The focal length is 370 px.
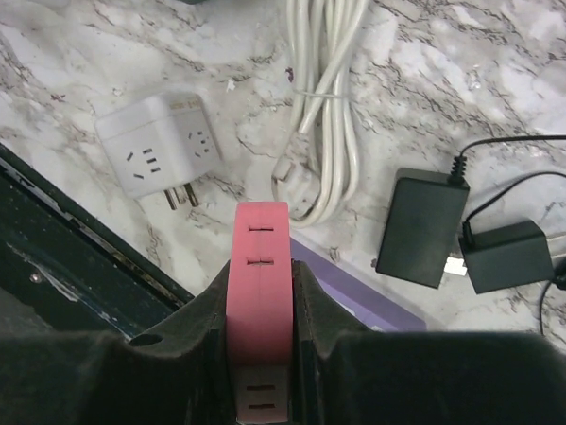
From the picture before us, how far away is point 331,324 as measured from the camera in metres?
0.082

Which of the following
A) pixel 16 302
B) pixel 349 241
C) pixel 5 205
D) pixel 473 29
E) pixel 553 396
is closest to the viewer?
pixel 553 396

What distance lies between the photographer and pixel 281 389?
97 millimetres

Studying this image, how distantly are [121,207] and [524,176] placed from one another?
31.6 cm

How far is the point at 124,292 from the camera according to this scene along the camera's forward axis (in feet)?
1.197

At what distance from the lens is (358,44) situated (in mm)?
239

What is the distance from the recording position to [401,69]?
23.8cm

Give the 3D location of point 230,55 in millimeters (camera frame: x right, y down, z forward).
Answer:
(-37, -110, 261)

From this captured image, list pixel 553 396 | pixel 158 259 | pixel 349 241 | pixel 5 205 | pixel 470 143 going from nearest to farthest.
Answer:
pixel 553 396
pixel 470 143
pixel 349 241
pixel 158 259
pixel 5 205

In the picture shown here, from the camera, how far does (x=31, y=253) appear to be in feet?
1.235

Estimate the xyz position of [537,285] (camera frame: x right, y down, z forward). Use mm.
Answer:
(184, 53, 262)

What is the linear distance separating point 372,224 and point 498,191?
0.087 m

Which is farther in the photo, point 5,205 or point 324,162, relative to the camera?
point 5,205

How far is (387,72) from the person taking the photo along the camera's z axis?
0.240 meters

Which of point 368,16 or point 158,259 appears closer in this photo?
point 368,16

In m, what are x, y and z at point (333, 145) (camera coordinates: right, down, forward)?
(0.033, -0.043, 0.242)

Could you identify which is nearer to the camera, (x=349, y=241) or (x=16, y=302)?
(x=349, y=241)

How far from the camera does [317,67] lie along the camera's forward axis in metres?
0.237

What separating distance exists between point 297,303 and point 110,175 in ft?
0.908

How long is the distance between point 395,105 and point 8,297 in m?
0.441

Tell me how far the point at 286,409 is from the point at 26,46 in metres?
0.341

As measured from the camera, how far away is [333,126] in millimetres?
239

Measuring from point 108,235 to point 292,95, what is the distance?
0.220 metres
